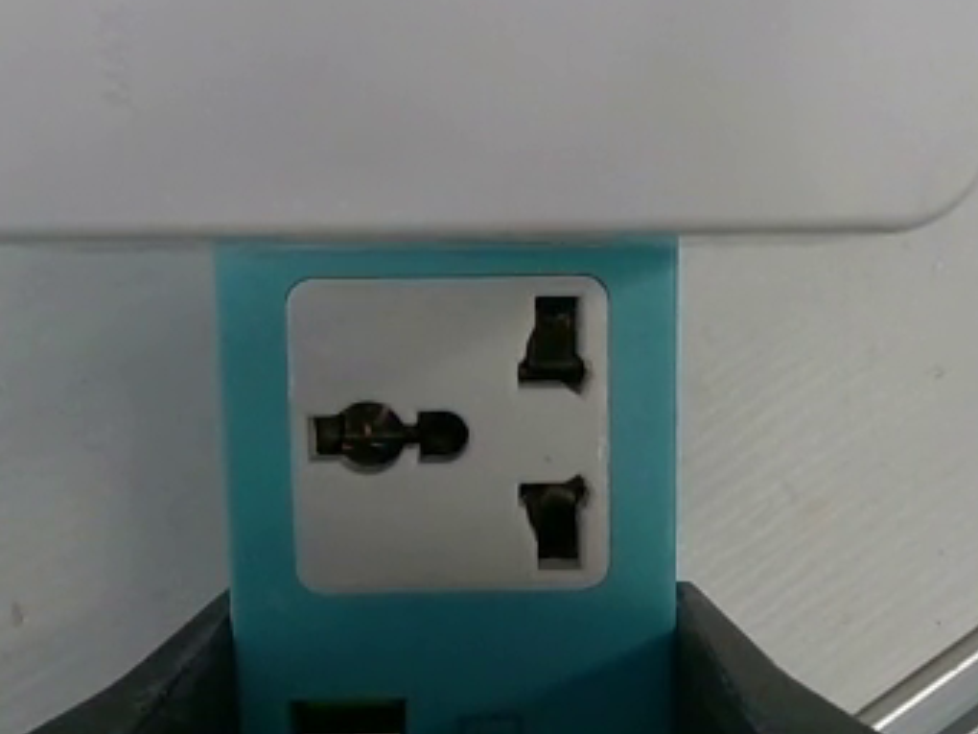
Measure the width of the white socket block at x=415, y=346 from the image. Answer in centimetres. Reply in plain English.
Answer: About 3.2 cm across.
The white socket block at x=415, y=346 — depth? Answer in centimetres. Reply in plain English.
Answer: Roughly 11.4 cm from the viewpoint.
